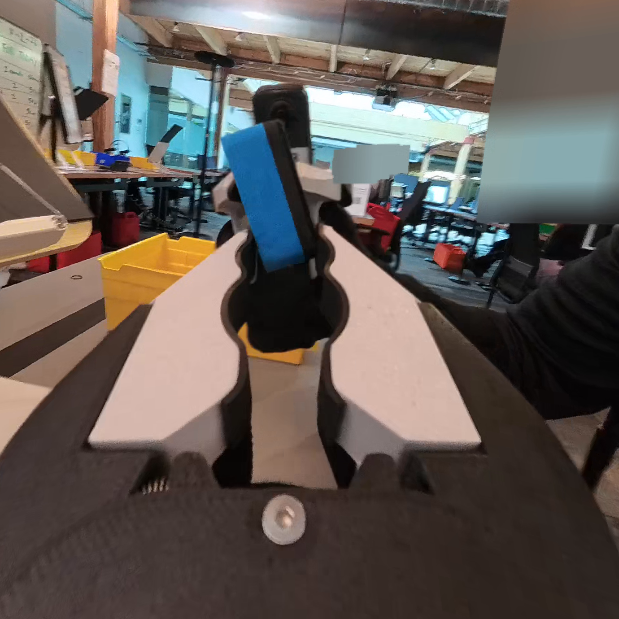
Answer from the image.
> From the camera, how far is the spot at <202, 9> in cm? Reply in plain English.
356.9 centimeters, roughly.
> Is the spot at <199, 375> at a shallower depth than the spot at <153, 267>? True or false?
true
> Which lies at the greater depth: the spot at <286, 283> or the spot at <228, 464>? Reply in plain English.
The spot at <228, 464> lies farther out.
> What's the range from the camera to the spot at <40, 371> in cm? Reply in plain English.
Somewhere near 37.8 centimeters.
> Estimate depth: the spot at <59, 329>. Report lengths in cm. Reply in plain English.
That's 45.9 centimeters.
